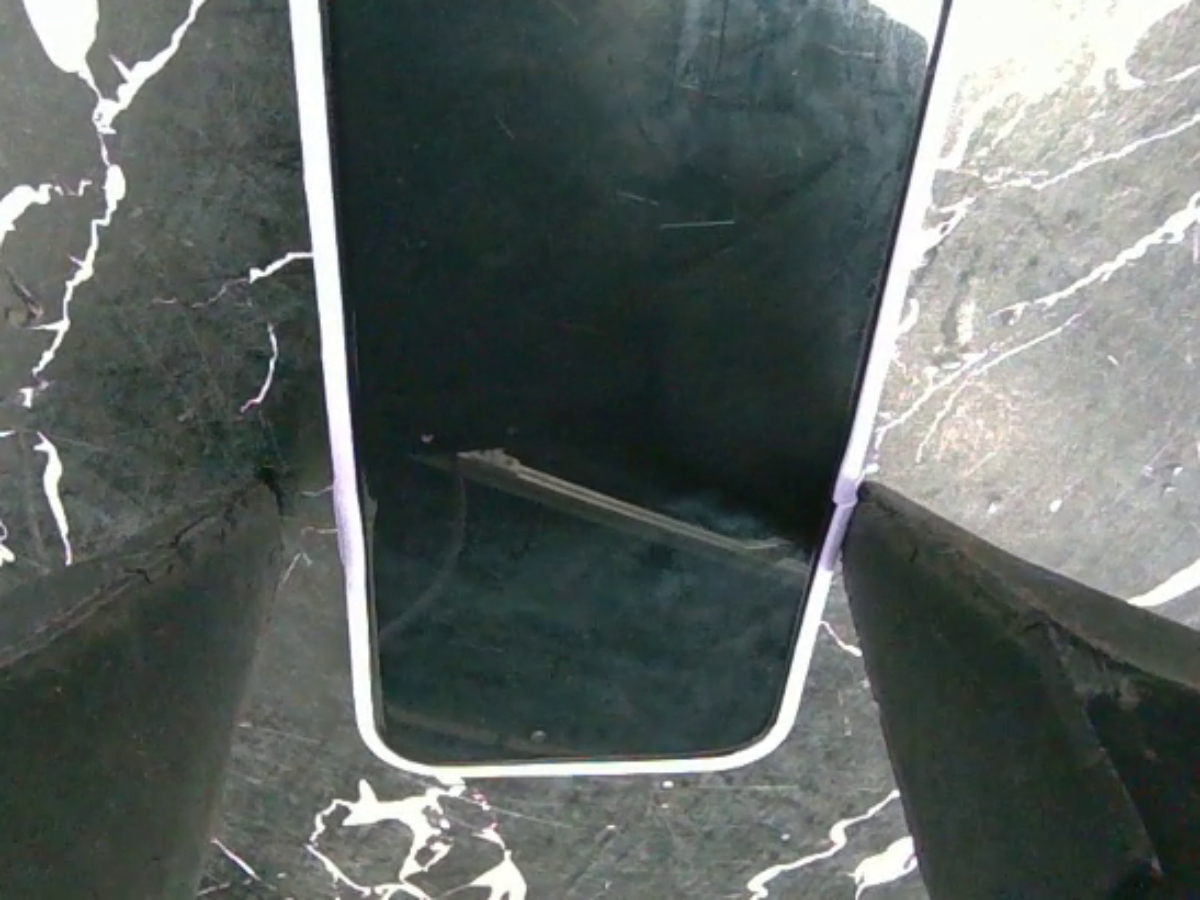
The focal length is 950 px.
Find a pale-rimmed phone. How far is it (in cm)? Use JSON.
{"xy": [619, 27], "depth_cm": 10.6}
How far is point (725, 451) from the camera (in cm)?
13.5
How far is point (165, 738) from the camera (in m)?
0.107
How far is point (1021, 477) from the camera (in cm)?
15.4
